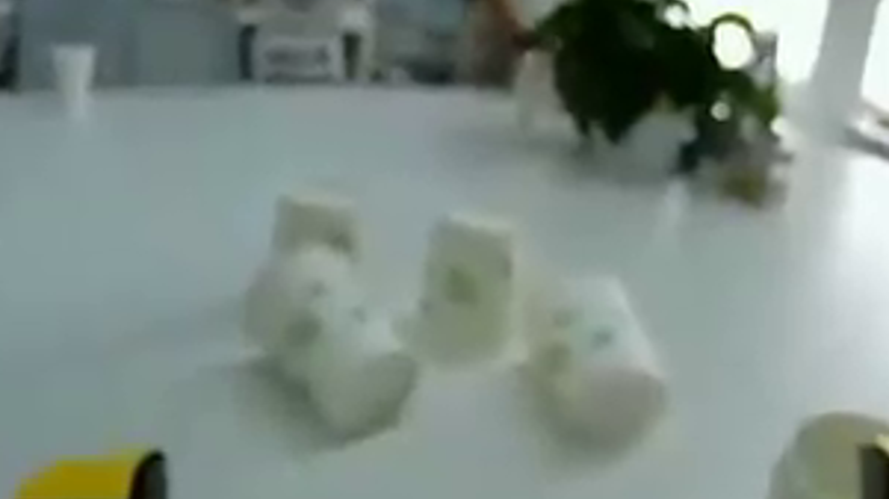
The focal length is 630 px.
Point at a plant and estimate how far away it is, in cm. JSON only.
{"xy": [627, 51], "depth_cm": 84.0}
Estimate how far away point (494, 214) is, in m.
0.668
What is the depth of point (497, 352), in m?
0.402
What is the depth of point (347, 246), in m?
0.370
